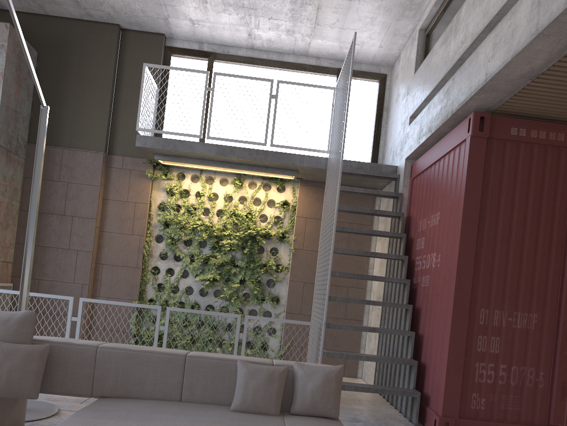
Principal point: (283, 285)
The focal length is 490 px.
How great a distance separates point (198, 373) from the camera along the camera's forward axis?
3415mm

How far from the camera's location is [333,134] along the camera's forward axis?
21.3ft

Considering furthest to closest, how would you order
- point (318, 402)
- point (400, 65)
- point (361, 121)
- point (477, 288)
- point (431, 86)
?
point (361, 121), point (400, 65), point (431, 86), point (477, 288), point (318, 402)

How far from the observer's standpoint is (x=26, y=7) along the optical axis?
7.25 m

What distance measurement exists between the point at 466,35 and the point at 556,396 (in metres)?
3.55

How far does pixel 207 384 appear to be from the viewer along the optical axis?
3.42 meters

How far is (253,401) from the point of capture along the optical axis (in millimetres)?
3260

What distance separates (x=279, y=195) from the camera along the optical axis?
305 inches

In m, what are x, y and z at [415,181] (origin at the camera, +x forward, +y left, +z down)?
(6.30, -1.71, -1.36)

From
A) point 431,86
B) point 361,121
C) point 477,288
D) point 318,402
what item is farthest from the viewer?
point 361,121

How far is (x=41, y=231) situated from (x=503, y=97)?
6.43 meters

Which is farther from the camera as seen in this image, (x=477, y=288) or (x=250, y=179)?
(x=250, y=179)

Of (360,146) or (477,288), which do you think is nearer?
(477,288)

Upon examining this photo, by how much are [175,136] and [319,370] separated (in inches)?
221

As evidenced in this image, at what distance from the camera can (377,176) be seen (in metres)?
6.81

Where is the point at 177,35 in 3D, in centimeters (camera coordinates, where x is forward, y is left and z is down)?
(761, 166, -392)

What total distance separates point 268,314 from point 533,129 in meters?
4.64

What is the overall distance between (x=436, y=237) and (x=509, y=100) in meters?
1.50

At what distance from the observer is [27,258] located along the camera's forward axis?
432cm

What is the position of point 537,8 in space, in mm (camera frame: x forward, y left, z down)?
(3379, -1767, -1929)

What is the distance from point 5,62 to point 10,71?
160mm

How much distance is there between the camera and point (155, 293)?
25.1ft

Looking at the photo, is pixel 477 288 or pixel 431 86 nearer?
pixel 477 288
